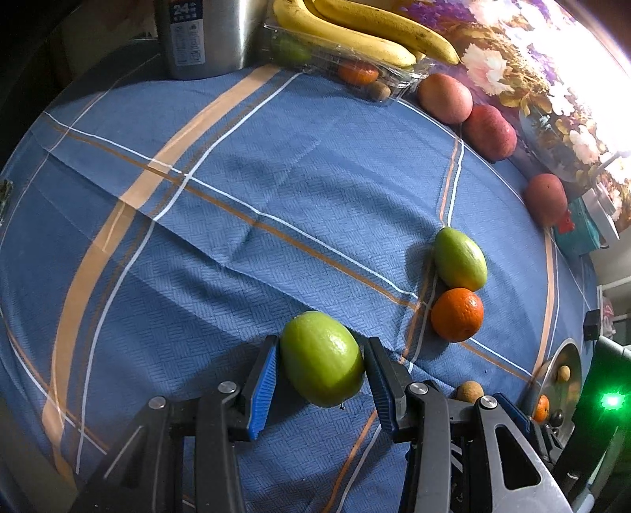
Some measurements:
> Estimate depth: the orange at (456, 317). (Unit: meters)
0.137 m
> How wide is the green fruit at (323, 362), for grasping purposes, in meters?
0.036 m
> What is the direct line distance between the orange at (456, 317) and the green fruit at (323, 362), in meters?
0.096 m
